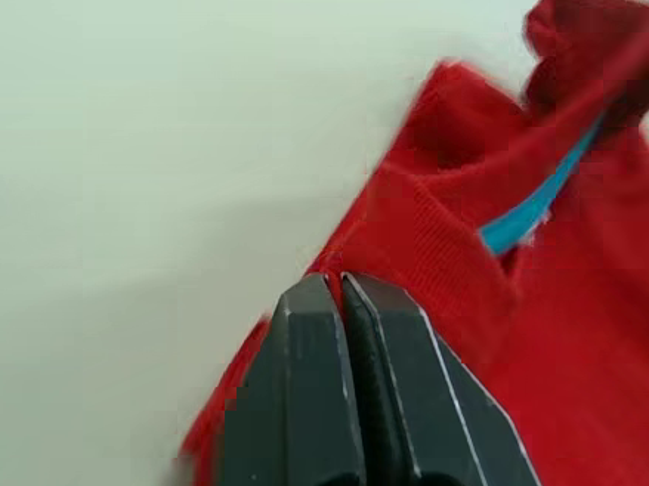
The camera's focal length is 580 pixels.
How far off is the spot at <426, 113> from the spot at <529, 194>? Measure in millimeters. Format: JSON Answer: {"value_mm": 45}
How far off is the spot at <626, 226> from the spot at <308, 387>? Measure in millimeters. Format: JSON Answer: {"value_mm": 135}
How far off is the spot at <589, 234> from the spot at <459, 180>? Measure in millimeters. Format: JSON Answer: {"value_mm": 56}
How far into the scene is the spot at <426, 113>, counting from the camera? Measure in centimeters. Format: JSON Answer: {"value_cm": 17.6}
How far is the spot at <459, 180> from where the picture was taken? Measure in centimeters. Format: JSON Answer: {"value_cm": 12.8}
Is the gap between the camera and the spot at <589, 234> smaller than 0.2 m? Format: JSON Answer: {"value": true}
